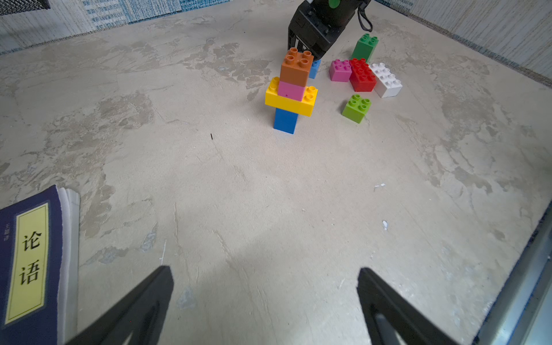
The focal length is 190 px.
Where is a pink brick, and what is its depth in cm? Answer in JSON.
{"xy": [340, 70], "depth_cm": 34.5}
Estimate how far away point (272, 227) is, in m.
0.214
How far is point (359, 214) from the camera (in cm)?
22.7
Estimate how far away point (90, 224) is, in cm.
20.5
